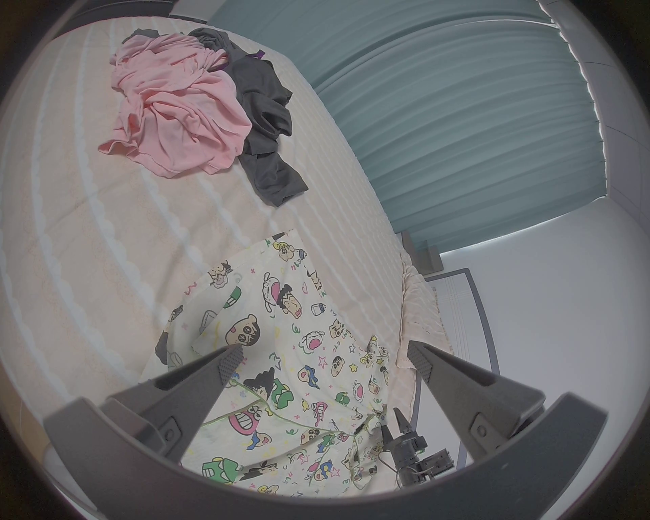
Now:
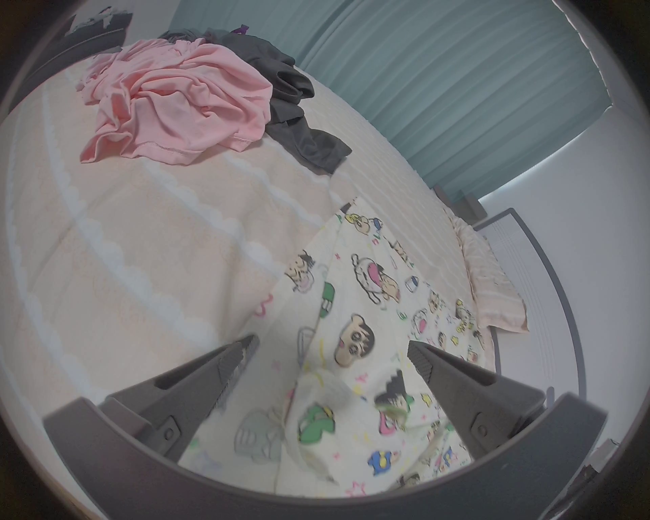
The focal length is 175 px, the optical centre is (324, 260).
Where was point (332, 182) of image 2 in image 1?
[276, 213]
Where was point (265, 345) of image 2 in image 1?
[183, 312]
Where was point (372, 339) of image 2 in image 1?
[257, 336]
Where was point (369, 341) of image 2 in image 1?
[255, 337]
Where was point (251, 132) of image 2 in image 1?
[223, 161]
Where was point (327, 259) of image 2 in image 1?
[243, 270]
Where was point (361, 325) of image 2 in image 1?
[253, 323]
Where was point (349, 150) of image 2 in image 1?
[306, 188]
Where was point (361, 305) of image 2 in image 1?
[258, 309]
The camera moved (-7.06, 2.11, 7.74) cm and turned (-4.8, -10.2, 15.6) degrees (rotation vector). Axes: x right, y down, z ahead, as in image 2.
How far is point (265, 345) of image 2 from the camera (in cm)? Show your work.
In image 1: (183, 312)
Lens distortion: too large to triangulate
Estimated depth ~ 11.4 cm
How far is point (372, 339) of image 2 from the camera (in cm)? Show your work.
In image 1: (257, 336)
Lens distortion: too large to triangulate
Estimated depth ~ 16.0 cm
